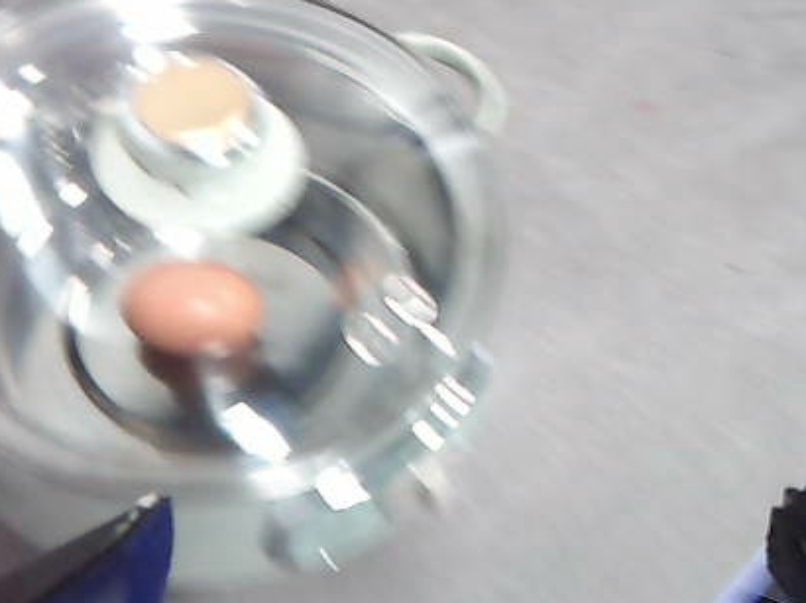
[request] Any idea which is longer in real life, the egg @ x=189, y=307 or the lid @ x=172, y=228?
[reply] The lid
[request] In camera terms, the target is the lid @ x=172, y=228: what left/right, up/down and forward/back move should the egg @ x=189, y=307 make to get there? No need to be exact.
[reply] Left 0.00m, then up 0.03m, then back 0.02m
